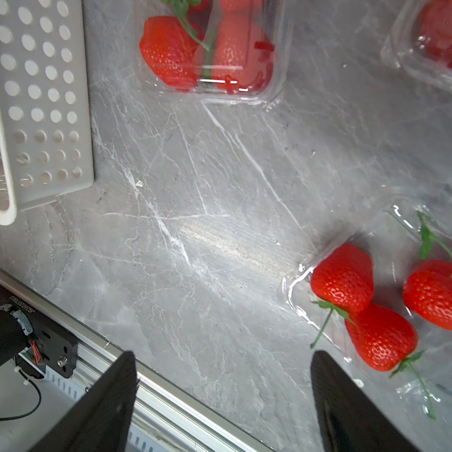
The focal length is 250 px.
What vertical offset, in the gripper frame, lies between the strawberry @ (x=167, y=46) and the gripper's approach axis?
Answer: Estimate: 10.8 centimeters up.
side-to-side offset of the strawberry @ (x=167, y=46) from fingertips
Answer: Estimate: 3.7 centimeters to the left.
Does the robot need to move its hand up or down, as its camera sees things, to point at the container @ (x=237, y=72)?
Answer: Up.
